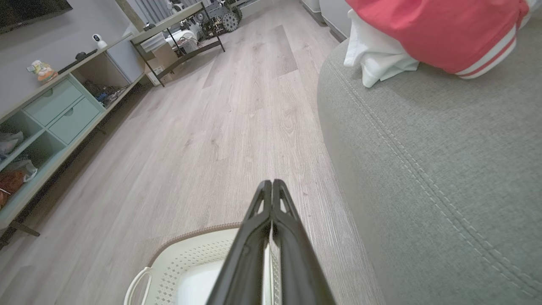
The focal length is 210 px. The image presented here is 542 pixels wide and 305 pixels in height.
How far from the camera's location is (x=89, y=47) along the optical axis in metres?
2.042

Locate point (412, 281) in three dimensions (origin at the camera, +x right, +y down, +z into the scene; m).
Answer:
(0.135, 0.123, 0.199)

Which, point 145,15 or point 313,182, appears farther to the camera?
point 145,15

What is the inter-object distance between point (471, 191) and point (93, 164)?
74.25 inches

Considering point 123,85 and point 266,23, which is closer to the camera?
point 123,85

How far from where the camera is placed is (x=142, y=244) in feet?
2.460

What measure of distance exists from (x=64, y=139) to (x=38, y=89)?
0.329 metres

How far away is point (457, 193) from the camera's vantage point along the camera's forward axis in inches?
6.84

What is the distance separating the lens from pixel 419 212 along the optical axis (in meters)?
0.191

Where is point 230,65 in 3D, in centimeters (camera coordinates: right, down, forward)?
(-34.2, -75.0, 183.2)

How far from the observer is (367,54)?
306 mm

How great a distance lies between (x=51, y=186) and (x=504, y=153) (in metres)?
2.250

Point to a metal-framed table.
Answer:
[173,21]

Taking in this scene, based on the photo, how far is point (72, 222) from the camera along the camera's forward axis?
1040 mm

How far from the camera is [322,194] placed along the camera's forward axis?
62.6cm

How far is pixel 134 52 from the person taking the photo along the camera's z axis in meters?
2.101

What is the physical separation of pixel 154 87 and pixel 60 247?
5.854 feet

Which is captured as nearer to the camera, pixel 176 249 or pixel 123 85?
pixel 176 249
